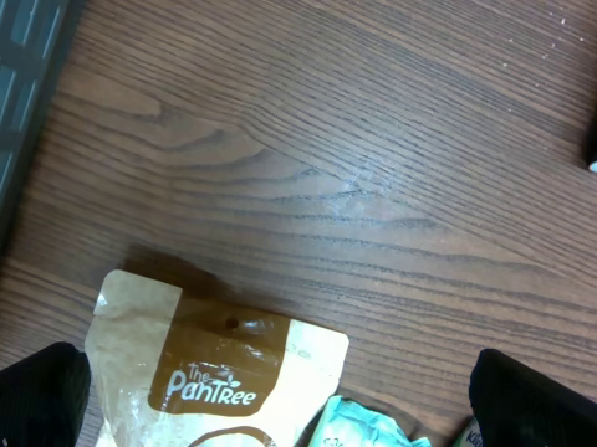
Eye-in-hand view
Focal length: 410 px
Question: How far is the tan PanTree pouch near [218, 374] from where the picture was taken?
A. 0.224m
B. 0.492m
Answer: A.

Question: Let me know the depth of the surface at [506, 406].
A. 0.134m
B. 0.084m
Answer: B.

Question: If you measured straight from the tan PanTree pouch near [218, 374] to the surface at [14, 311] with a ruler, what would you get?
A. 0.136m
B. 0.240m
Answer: A.

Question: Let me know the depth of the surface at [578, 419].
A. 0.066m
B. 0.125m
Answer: A.

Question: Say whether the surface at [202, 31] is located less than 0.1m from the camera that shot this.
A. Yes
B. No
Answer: B.

